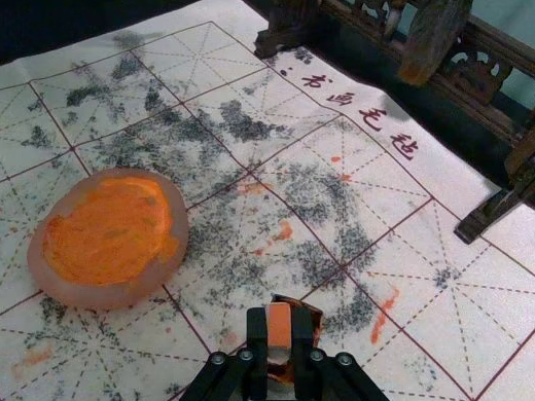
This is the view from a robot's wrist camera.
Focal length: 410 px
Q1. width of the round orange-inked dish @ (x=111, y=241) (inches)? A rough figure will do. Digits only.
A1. 4

